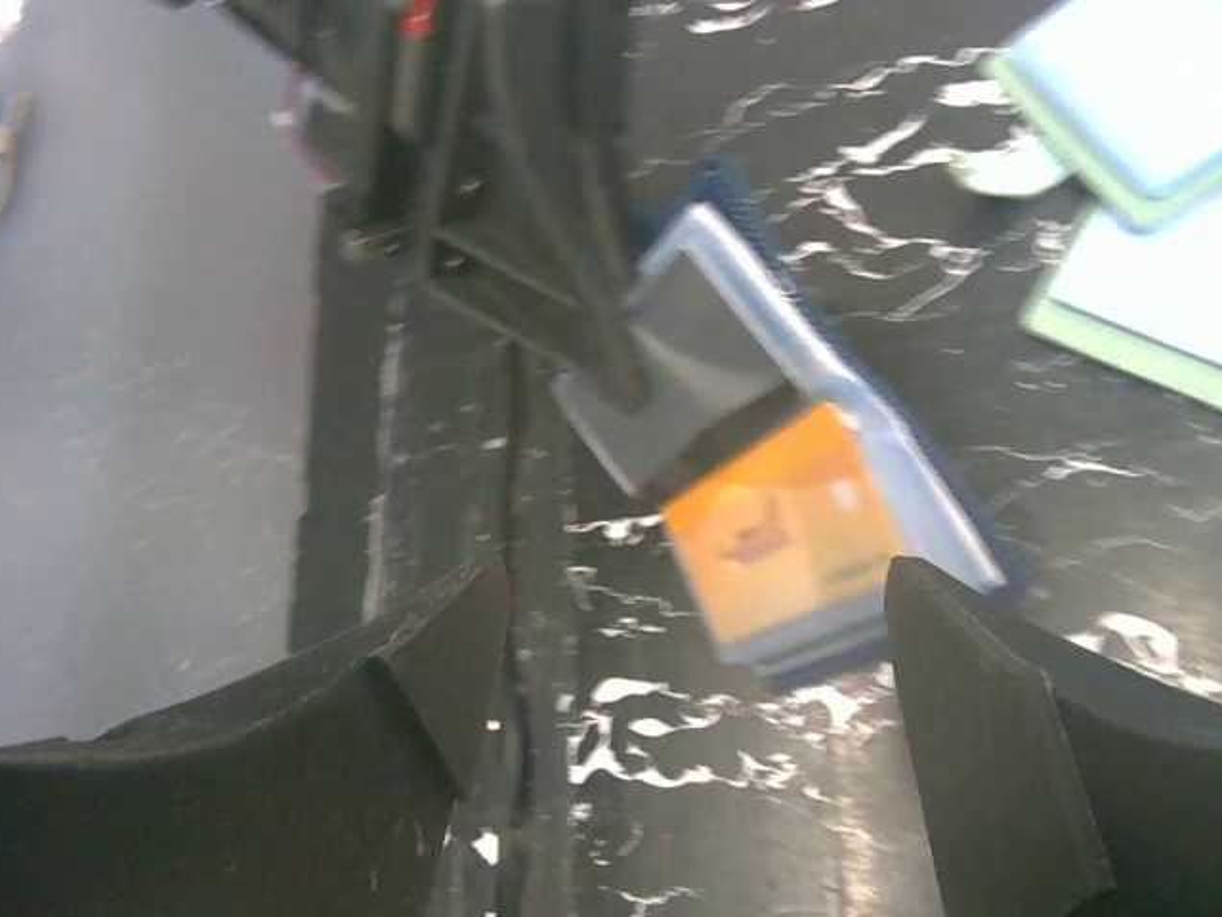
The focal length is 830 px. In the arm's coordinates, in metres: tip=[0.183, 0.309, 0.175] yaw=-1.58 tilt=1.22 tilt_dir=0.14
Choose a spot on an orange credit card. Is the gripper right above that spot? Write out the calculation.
Orange credit card: at (785, 539)
Going straight down, the gripper lands at: (821, 634)
Offset right in the picture ≈ -0.006 m
Offset up in the picture ≈ 0.027 m
Picture right, in the arm's axes = (cos(yaw), sin(yaw)) = (cos(-1.58), sin(-1.58)) = (-0.009, -1.000)
Picture up, in the arm's axes = (-sin(yaw), cos(yaw)) = (1.000, -0.009)
Move = offset right · picture right + offset up · picture up = -0.006 · (-0.009, -1.000) + 0.027 · (1.000, -0.009) = (0.027, 0.006) m
Goal = tip + move = (0.183, 0.309) + (0.027, 0.006) = (0.210, 0.315) m
Length of the move = √(0.027² + 0.006²) = 0.028 m
Lined up (within 0.02 m)? 0.028 ≥ 0.02, so no
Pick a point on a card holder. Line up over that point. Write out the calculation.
Card holder: at (1167, 90)
Going straight down, the gripper lands at: (821, 634)
Offset right in the picture ≈ 0.127 m
Offset up in the picture ≈ 0.177 m
Picture right, in the arm's axes = (cos(yaw), sin(yaw)) = (cos(-1.58), sin(-1.58)) = (-0.009, -1.000)
Picture up, in the arm's axes = (-sin(yaw), cos(yaw)) = (1.000, -0.009)
Move = offset right · picture right + offset up · picture up = 0.127 · (-0.009, -1.000) + 0.177 · (1.000, -0.009) = (0.176, -0.129) m
Goal = tip + move = (0.183, 0.309) + (0.176, -0.129) = (0.359, 0.180) m
Length of the move = √(0.176² + (-0.129)²) = 0.218 m
Lined up already (within 0.02 m)? 0.218 ≥ 0.02, so no
